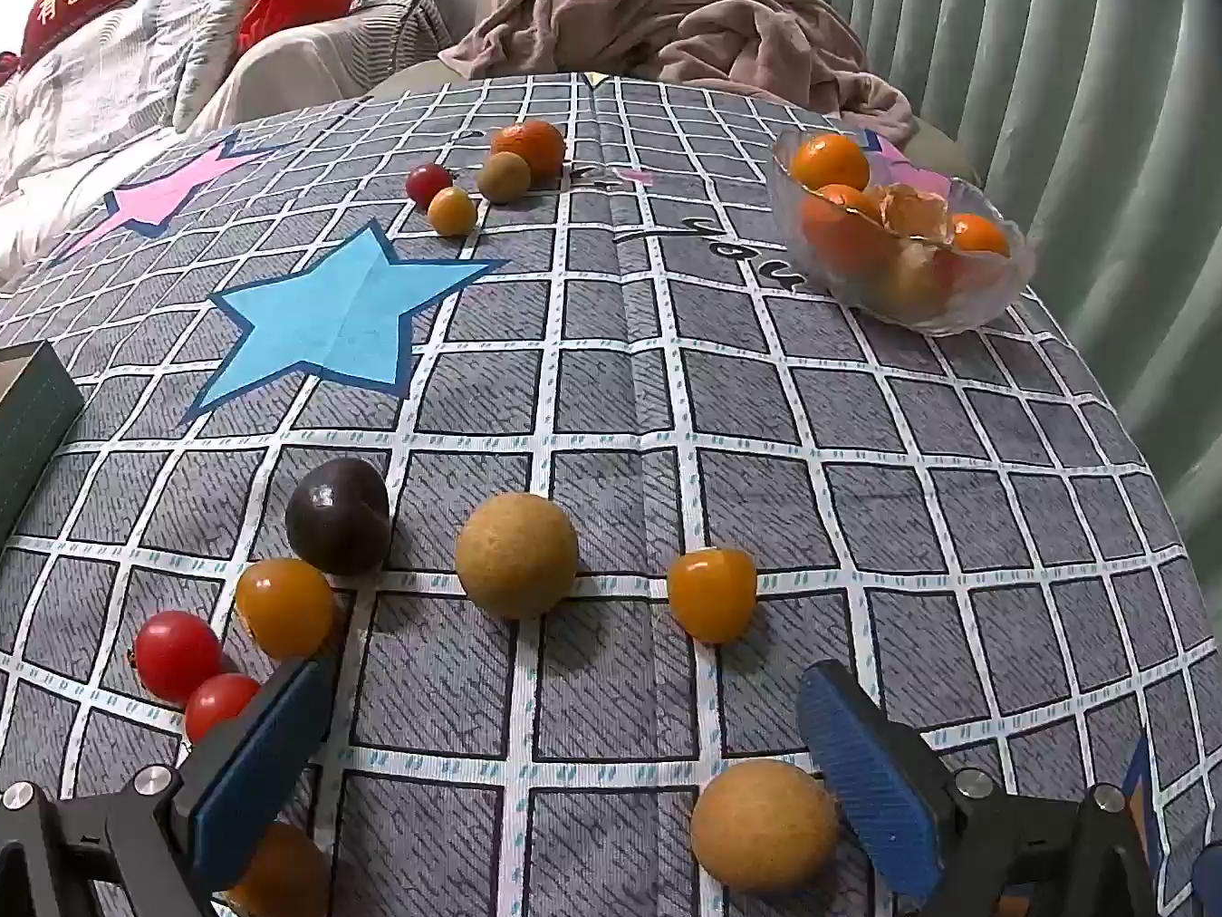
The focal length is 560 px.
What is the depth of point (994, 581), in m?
0.125
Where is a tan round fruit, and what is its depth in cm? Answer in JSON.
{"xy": [517, 554], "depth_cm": 10.9}
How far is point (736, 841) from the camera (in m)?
0.078
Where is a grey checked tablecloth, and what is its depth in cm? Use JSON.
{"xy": [647, 427], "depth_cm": 15.5}
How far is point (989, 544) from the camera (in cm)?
13.2
